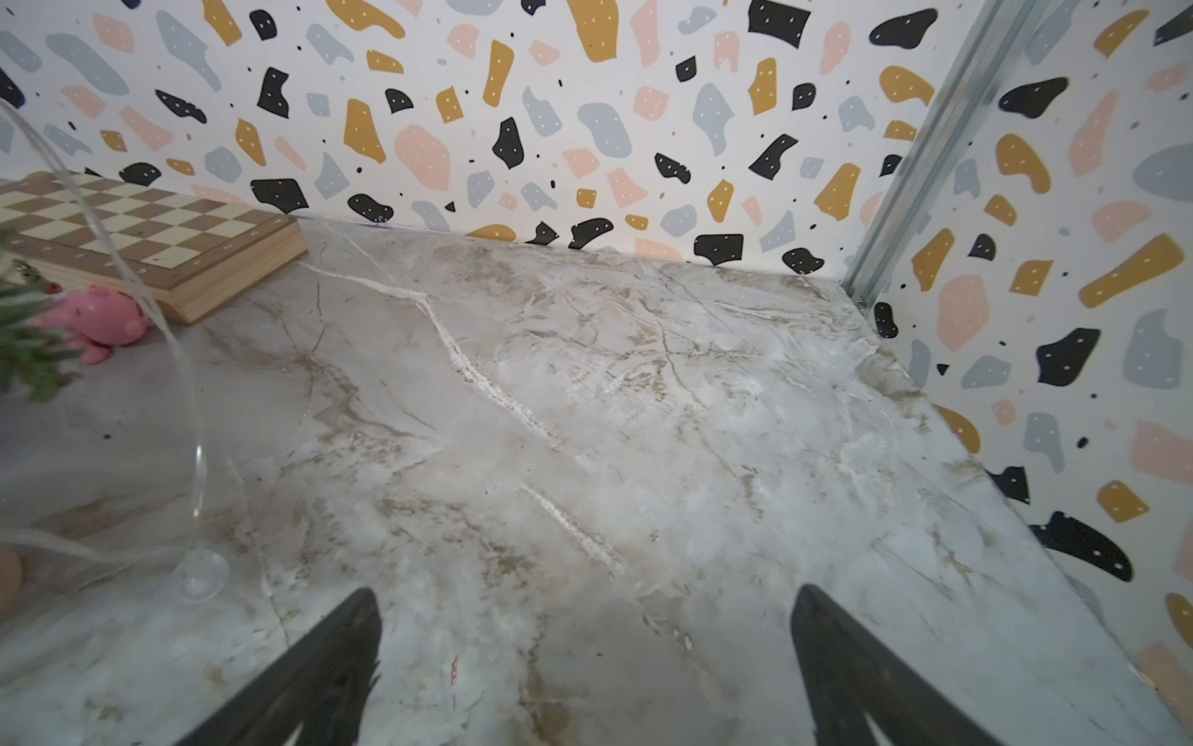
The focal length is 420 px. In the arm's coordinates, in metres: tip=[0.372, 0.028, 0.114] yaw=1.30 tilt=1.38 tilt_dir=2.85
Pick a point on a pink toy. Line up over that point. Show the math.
Pink toy: pixel (105, 319)
Spot straight below the gripper: (563, 741)
Gap right in the picture ≈ -0.300 m
Gap up in the picture ≈ 0.178 m
Picture right, in the arm's axes = (cos(yaw), sin(yaw)) = (cos(1.30), sin(1.30)) = (0.267, 0.964)
Picture up, in the arm's axes = (-sin(yaw), cos(yaw)) = (-0.964, 0.267)
Move = gap right · picture right + gap up · picture up = -0.300 · (0.267, 0.964) + 0.178 · (-0.964, 0.267) = (-0.252, -0.242) m
New position = tip + move = (0.372, 0.028) + (-0.252, -0.242) = (0.120, -0.214) m
Distance to move = √((-0.252)² + (-0.242)²) = 0.349 m
Lined up already (within 0.02 m)? 0.349 ≥ 0.02, so no
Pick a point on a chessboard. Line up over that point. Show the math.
Chessboard: pixel (201, 250)
Spot straight below the gripper: (563, 741)
Gap right in the picture ≈ -0.288 m
Gap up in the picture ≈ 0.251 m
Picture right, in the arm's axes = (cos(yaw), sin(yaw)) = (cos(1.30), sin(1.30)) = (0.267, 0.964)
Picture up, in the arm's axes = (-sin(yaw), cos(yaw)) = (-0.964, 0.267)
Move = gap right · picture right + gap up · picture up = -0.288 · (0.267, 0.964) + 0.251 · (-0.964, 0.267) = (-0.319, -0.211) m
New position = tip + move = (0.372, 0.028) + (-0.319, -0.211) = (0.053, -0.183) m
Distance to move = √((-0.319)² + (-0.211)²) = 0.382 m
Lined up already (within 0.02 m)? 0.382 ≥ 0.02, so no
